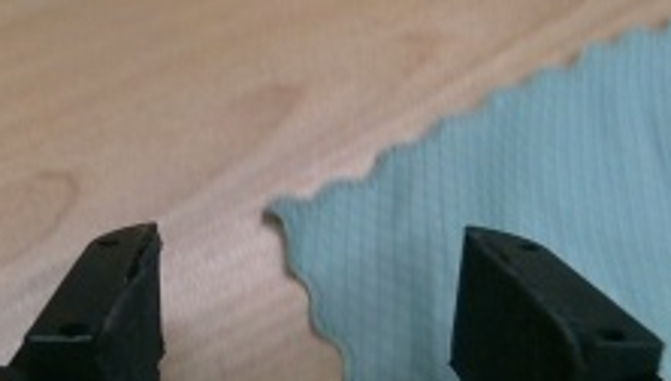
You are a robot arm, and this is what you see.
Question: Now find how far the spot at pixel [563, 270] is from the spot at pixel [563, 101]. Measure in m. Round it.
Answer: Best guess: 0.08 meters.

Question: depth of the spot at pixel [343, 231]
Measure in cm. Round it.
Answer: 13 centimeters.

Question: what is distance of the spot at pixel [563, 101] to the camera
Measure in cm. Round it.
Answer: 16 centimeters from the camera.

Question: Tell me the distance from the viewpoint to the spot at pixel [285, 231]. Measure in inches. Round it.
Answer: Around 5 inches.

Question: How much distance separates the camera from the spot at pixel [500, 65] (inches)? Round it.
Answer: Approximately 6 inches.

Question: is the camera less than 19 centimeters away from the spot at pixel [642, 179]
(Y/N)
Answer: Y

